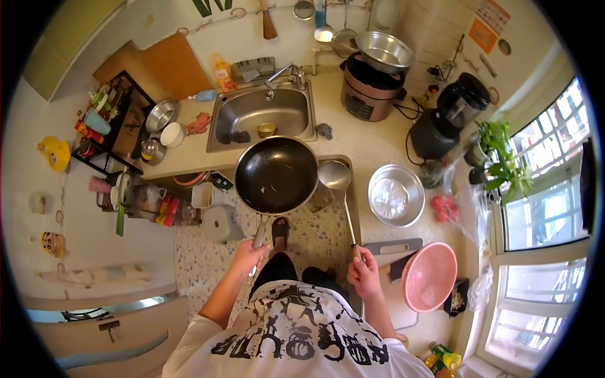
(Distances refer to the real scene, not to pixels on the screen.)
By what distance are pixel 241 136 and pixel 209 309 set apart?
940 mm

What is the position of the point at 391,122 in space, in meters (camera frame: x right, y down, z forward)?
(0.486, -0.325, 0.893)

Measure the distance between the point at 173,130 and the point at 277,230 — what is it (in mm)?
1063

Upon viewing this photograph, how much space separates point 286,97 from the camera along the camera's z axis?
1.137 meters

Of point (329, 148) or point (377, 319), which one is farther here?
point (329, 148)

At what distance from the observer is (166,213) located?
1.292 meters

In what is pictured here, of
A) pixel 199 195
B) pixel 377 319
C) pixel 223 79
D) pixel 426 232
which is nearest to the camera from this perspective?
pixel 377 319

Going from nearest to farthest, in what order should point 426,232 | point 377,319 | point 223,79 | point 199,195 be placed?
point 377,319 → point 426,232 → point 223,79 → point 199,195

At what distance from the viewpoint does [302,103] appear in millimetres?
1140

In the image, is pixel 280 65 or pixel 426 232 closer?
pixel 426 232

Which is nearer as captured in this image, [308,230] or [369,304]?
[369,304]

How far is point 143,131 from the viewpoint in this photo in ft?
3.142

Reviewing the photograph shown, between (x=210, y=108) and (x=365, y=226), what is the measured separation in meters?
1.048

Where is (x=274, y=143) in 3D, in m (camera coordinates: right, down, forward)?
(-0.088, -0.155, 0.725)

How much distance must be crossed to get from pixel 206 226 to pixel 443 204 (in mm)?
1623

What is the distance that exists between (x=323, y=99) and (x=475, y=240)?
101.4 cm

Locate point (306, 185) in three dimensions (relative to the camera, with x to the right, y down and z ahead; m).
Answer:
(0.031, 0.002, 0.731)

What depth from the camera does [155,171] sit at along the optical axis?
0.989 m

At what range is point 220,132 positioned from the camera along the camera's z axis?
44.85 inches

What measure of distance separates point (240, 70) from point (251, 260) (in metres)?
0.992

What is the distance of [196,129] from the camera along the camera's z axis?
933 mm

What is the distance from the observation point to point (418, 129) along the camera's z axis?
2.522 ft

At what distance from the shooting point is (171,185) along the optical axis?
4.589 ft
